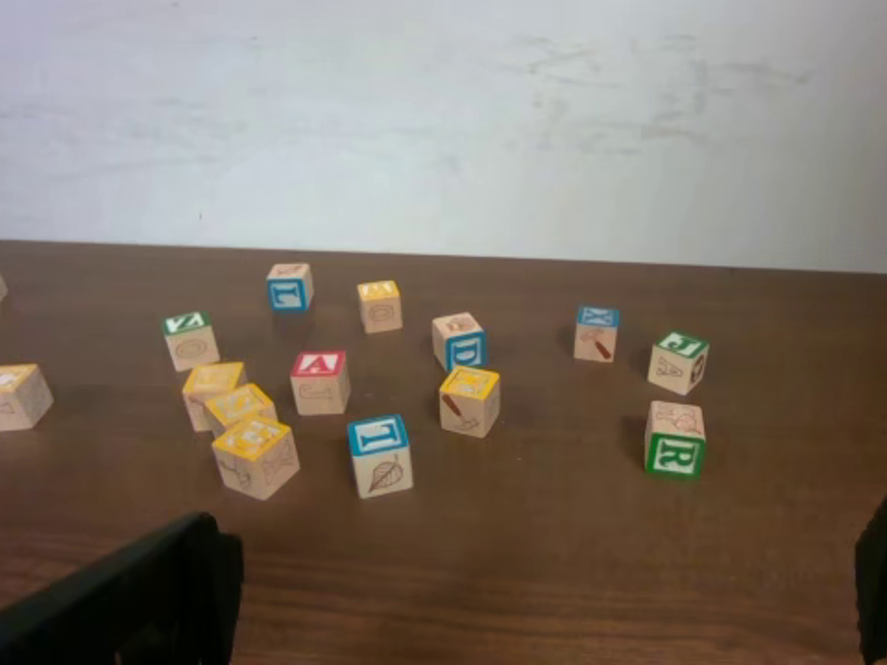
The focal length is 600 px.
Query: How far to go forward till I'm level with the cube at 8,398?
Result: I'd say 238 millimetres.
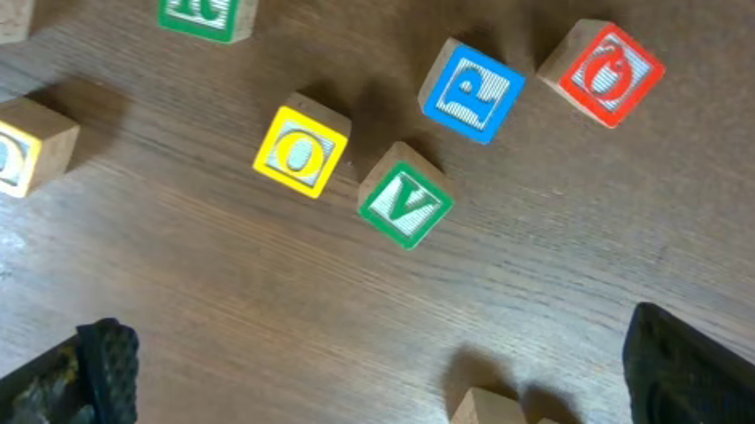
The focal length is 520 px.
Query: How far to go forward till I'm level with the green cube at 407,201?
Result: I'd say 117 millimetres.
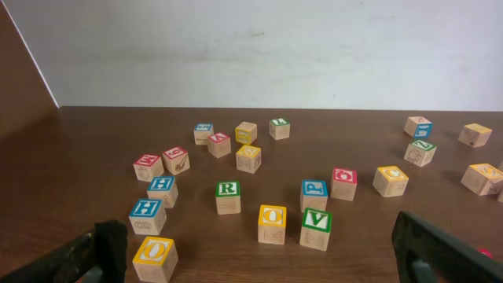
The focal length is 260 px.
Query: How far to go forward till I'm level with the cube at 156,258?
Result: I'd say 97 millimetres.
